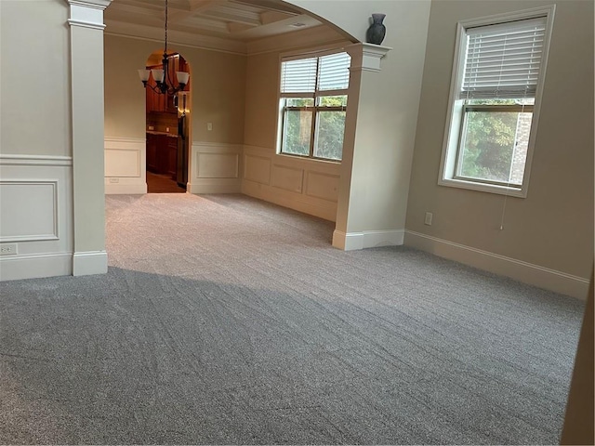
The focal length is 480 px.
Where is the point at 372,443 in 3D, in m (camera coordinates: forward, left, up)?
(1.99, -0.31, -0.92)

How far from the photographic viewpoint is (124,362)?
8.23 feet

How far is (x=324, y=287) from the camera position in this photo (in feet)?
12.8

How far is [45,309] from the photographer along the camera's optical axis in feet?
10.2

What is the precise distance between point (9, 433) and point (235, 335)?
49.9 inches

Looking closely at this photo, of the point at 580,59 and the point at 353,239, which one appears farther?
the point at 353,239

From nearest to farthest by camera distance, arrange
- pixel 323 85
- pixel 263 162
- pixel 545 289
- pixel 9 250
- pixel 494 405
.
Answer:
pixel 494 405 < pixel 9 250 < pixel 545 289 < pixel 323 85 < pixel 263 162

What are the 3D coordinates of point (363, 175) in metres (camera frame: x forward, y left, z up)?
(5.09, -0.71, 0.51)

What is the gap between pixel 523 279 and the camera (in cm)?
438

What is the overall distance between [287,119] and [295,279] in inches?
167

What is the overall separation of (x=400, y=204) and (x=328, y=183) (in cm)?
164

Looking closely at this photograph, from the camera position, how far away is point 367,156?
506cm

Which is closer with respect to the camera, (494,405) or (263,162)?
(494,405)

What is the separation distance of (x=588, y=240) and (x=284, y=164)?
4.72 metres

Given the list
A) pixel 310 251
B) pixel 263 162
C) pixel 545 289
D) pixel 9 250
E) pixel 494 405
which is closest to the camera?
pixel 494 405

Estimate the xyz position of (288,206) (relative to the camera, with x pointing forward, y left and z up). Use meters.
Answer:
(7.67, 0.14, 0.26)

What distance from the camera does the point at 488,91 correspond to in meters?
4.61

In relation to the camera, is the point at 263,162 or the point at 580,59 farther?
the point at 263,162

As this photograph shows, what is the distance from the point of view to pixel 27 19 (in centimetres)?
332

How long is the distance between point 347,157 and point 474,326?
237 cm

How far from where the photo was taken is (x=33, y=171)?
3.53m

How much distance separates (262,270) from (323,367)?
1748 mm

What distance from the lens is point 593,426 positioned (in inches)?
33.7
